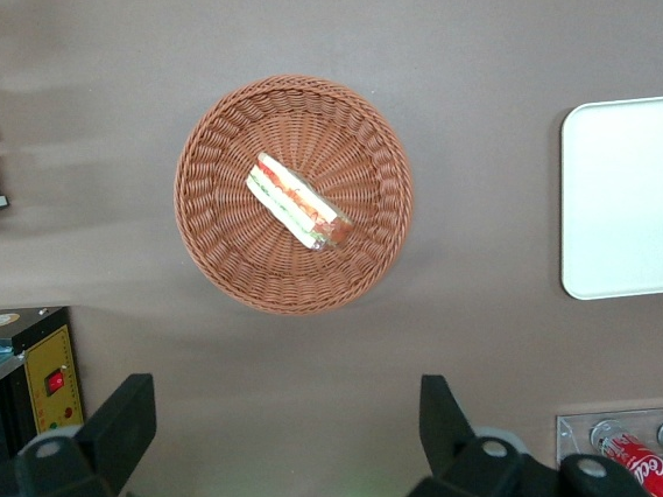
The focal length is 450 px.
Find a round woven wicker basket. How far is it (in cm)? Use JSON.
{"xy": [216, 135], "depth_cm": 56.0}
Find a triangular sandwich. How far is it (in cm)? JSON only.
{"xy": [300, 203], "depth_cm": 50.9}
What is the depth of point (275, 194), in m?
0.530
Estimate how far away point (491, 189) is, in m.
0.607
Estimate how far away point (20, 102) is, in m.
0.584
